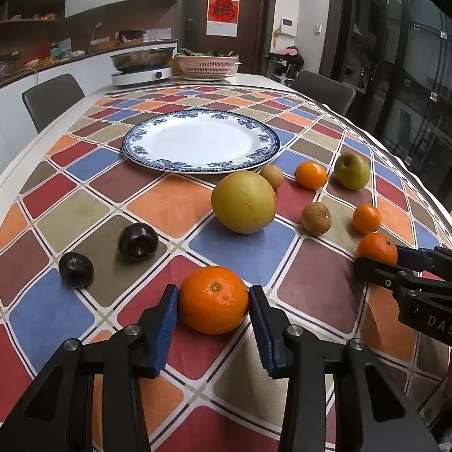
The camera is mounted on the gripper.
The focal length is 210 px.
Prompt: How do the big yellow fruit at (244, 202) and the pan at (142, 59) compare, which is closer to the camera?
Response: big yellow fruit

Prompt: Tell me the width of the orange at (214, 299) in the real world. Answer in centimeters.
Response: 3.6

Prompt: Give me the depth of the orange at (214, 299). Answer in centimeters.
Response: 10.0

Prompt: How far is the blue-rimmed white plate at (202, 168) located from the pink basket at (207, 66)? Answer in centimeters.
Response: 66.1

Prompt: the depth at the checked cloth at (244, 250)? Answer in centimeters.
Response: 16.4

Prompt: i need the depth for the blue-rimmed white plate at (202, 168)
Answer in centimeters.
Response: 21.3

